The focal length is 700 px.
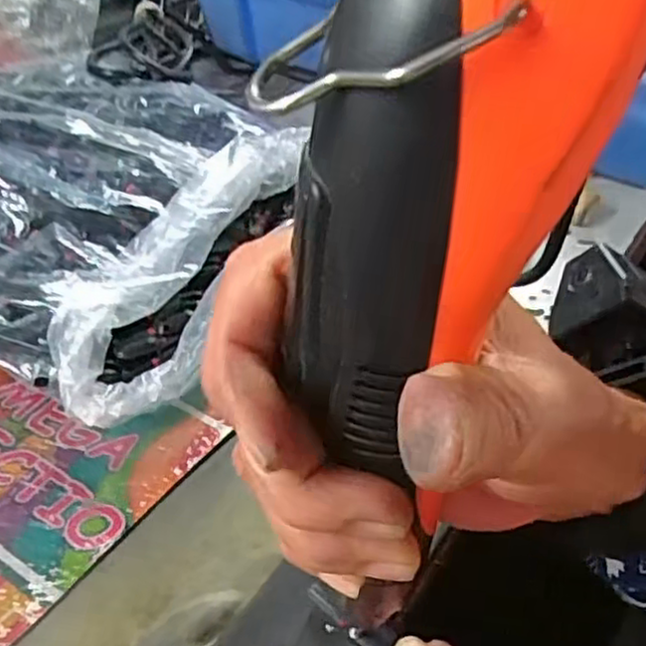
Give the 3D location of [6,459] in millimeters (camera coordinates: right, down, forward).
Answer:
(-149, 69, 347)

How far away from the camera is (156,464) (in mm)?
335

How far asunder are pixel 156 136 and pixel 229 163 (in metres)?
0.061

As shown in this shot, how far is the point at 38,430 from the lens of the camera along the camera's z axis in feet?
1.179

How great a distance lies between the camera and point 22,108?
46.5 cm

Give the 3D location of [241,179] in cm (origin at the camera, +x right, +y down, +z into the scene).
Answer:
(-4.3, -7.6, 42.3)

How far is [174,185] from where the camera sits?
44.1 centimetres

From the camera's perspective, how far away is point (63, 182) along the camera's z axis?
42.4 centimetres

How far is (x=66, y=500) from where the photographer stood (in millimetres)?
325

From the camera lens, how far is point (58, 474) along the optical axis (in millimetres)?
337

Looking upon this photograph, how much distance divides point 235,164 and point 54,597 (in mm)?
259

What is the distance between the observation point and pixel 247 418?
0.132 meters

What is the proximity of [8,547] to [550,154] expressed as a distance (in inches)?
11.69

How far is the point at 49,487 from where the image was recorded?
1.086ft

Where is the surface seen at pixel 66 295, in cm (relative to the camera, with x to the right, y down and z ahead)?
(-12.2, -0.9, 36.5)
